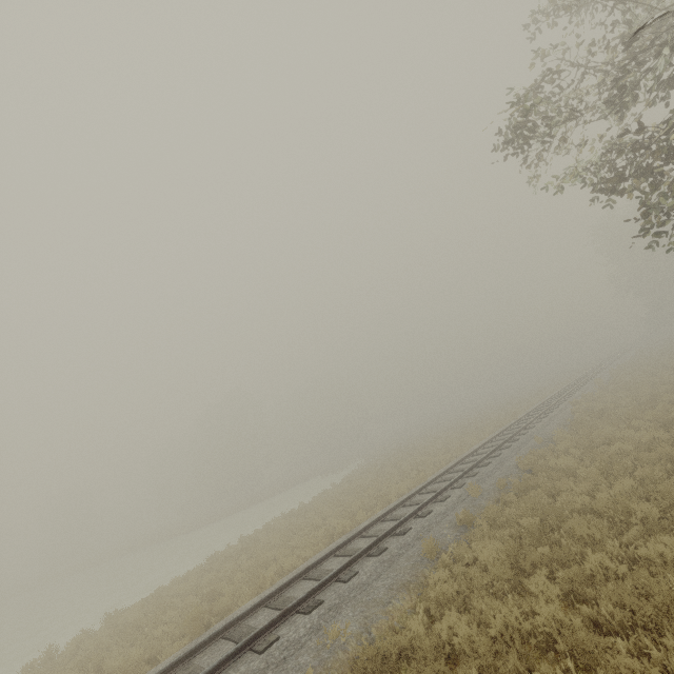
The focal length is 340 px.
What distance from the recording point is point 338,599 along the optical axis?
778cm

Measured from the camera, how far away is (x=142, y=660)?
30.9 feet

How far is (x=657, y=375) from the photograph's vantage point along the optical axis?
20734mm

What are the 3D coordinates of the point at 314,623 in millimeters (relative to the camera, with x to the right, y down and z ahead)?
(-483, 6117, 7184)

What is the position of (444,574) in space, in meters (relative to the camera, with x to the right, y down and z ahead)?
(2.37, 5.22, 7.41)

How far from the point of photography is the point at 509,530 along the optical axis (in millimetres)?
8594

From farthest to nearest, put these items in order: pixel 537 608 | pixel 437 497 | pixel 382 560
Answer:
pixel 437 497 → pixel 382 560 → pixel 537 608

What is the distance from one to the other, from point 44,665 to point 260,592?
9251 mm

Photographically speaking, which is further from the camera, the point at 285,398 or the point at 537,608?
the point at 285,398

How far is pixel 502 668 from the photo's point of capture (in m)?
4.58

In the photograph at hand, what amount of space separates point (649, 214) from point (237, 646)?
12.4 metres

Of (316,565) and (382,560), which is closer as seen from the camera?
(382,560)

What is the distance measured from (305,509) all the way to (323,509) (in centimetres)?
335

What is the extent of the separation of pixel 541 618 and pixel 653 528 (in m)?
3.63

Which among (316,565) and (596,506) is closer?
(596,506)

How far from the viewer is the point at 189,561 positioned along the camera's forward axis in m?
25.5

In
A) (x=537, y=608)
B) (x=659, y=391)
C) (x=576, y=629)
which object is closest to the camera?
(x=576, y=629)
